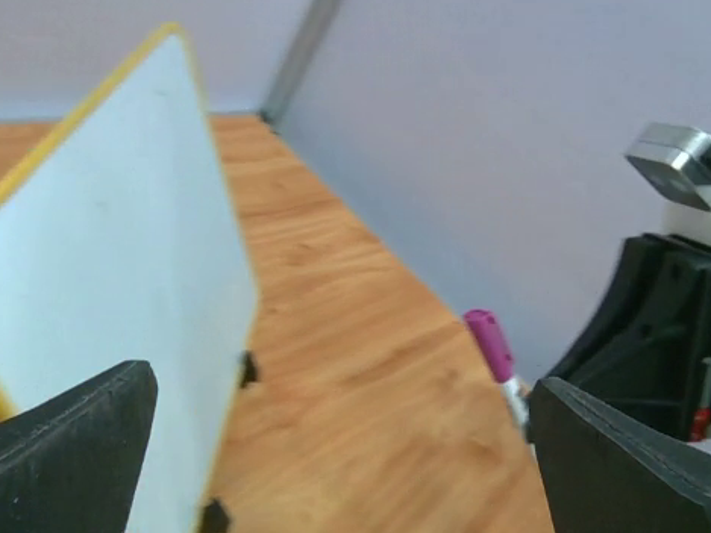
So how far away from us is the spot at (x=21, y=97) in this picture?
740 millimeters.
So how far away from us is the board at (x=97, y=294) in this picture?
356 millimeters.
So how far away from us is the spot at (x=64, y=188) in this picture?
334 millimeters.
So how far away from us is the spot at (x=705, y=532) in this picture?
75 millimeters.
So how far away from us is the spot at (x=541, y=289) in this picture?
883 millimeters.
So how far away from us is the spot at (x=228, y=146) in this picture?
907 millimeters.
